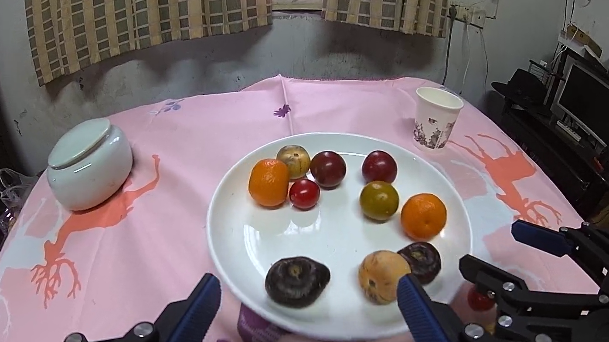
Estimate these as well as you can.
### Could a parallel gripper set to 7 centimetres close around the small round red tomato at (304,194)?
yes

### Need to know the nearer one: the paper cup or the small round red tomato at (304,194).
the small round red tomato

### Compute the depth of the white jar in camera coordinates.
24.4 centimetres

